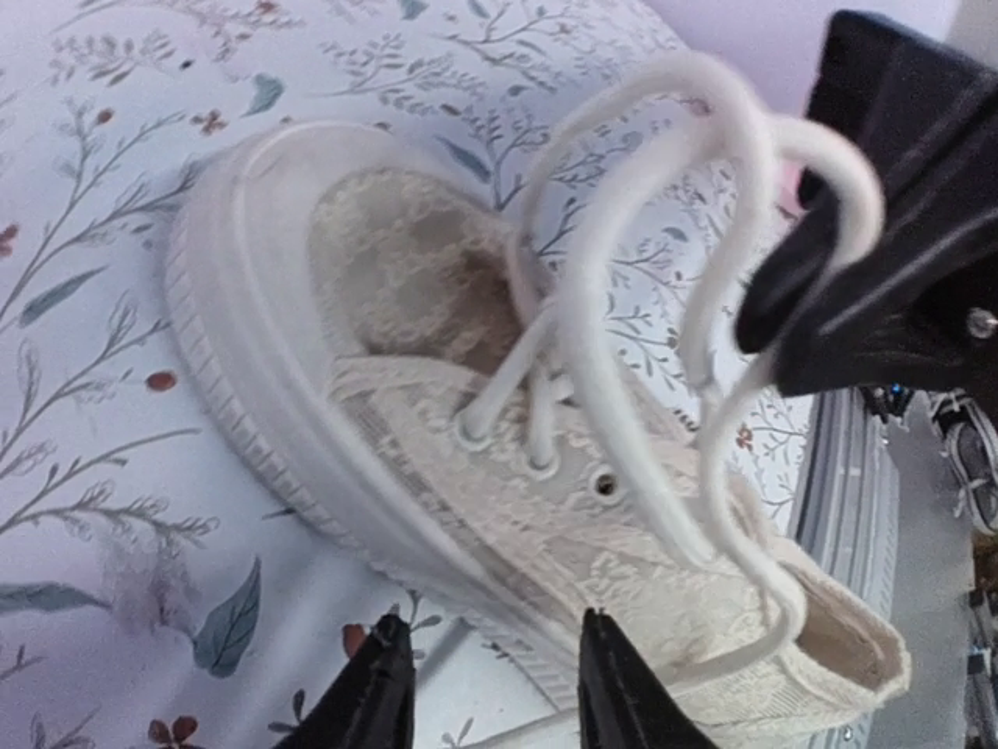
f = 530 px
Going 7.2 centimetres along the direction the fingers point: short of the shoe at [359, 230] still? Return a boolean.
false
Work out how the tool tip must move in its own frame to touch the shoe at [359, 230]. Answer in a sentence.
The gripper should go 3.1 centimetres to the left, 6.6 centimetres up and 5.5 centimetres forward.
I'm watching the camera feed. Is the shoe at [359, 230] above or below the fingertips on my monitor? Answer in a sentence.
In the image, the shoe at [359, 230] is above the fingertips.
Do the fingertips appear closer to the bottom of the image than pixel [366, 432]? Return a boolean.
True.
